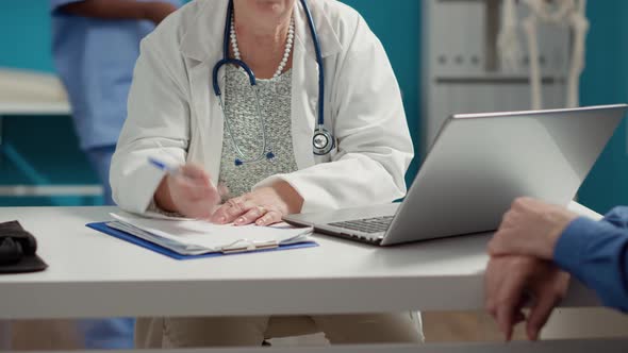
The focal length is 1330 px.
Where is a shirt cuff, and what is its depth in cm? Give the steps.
Pixel: (576, 244)
Endpoints: (560, 267), (591, 219)
Span in pixels = √((591 - 560)² + (267 - 219)²) = 57 px
Actual span ≈ 8.0 cm
Distance = focal length × actual span / span in pixels = 1330 × 8.0 / 57 = 186.7 cm
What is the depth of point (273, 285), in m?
1.874
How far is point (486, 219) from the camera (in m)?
2.207
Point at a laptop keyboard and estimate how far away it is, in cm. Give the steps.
Pixel: (366, 224)
Endpoints: (329, 224), (390, 223)
Span in pixels = √((390 - 329)² + (224 - 223)²) = 61 px
Actual span ≈ 10.3 cm
Distance = focal length × actual span / span in pixels = 1330 × 10.3 / 61 = 224.6 cm
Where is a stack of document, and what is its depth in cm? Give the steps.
Pixel: (207, 235)
Endpoints: (106, 224), (307, 241)
Span in pixels = √((307 - 106)² + (241 - 224)²) = 202 px
Actual span ≈ 32.6 cm
Distance = focal length × actual span / span in pixels = 1330 × 32.6 / 202 = 214.6 cm
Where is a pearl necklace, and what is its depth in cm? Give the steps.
Pixel: (284, 53)
Endpoints: (231, 40), (291, 50)
Span in pixels = √((291 - 231)² + (50 - 40)²) = 61 px
Actual span ≈ 12.9 cm
Distance = focal length × actual span / span in pixels = 1330 × 12.9 / 61 = 281.3 cm
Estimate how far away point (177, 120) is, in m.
2.731
